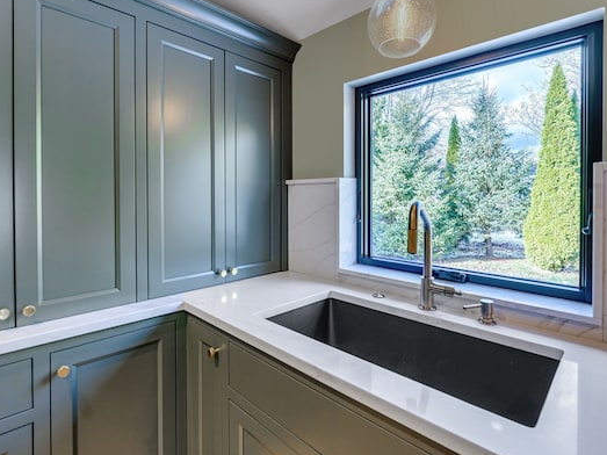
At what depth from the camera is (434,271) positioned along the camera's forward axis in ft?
4.81

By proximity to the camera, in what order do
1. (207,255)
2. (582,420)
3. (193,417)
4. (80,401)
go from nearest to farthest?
(582,420) → (80,401) → (193,417) → (207,255)

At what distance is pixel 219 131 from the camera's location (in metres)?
1.63

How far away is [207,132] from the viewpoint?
5.19 feet

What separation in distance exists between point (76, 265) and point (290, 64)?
4.87 ft

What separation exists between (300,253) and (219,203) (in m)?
0.53

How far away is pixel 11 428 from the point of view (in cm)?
99

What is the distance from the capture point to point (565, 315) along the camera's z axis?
1.03 metres

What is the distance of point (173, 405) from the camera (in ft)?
4.40

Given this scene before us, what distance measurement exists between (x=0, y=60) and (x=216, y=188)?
0.84 meters

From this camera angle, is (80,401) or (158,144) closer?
(80,401)

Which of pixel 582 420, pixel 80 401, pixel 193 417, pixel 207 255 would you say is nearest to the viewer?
pixel 582 420

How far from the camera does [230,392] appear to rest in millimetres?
1136

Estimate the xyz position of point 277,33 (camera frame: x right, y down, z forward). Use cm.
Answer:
(-14, -103, 182)

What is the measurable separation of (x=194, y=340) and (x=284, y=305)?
38 centimetres

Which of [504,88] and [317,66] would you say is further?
[317,66]

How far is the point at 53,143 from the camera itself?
1.17 metres

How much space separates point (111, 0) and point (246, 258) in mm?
1194

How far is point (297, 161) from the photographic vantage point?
1951 millimetres

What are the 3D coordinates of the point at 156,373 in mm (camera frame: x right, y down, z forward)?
(-567, 559, 1302)

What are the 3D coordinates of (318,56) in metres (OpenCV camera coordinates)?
(0.08, -0.91, 1.81)

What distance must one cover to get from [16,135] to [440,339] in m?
1.54

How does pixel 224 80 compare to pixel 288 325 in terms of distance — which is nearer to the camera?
pixel 288 325
